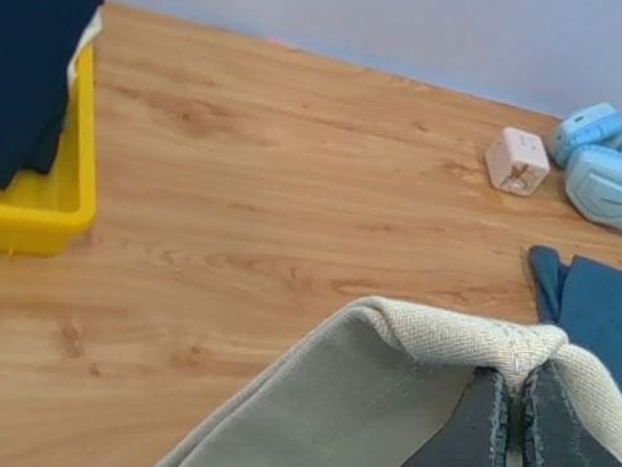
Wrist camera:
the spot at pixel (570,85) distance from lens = 116.8 cm
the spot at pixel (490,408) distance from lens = 10.5 cm
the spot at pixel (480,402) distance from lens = 10.9 cm
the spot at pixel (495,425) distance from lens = 10.0 cm
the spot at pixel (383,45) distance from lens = 107.0 cm
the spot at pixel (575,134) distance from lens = 103.7 cm
